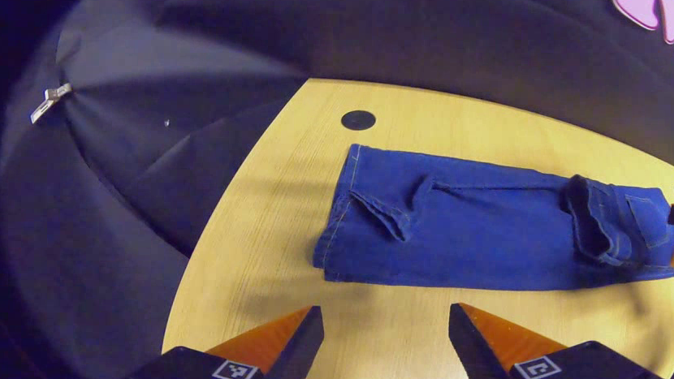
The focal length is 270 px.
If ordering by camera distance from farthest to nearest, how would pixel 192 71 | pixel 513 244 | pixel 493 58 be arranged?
pixel 192 71, pixel 493 58, pixel 513 244

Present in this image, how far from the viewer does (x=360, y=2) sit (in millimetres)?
266

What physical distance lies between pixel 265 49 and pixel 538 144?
1.657 ft

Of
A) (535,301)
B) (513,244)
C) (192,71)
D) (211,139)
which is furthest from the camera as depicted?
(211,139)

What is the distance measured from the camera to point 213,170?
1.738 ft

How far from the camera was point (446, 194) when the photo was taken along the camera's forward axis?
28.7cm

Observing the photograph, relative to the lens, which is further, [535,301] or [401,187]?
[401,187]

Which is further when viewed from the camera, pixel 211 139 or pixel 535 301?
pixel 211 139

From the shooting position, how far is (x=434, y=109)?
1.296 feet

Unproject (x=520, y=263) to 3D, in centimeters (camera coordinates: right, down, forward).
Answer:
(19.2, 9.1, 21.5)

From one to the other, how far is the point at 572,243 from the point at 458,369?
0.723 ft

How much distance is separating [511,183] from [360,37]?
329mm

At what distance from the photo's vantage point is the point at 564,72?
0.828ft

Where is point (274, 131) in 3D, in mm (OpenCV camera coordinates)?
(-101, -102, 390)

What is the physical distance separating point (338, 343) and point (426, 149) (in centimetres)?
29.3

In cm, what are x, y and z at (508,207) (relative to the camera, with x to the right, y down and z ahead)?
(20.6, 2.4, 26.4)

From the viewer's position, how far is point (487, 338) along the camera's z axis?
0.085 m

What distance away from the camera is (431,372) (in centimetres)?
16.5

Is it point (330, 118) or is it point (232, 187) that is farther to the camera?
point (330, 118)

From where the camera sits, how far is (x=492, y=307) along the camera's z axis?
19.5cm

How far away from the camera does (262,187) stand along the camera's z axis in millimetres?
320

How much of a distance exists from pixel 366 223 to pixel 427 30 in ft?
1.028

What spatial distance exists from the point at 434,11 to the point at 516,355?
39.9cm
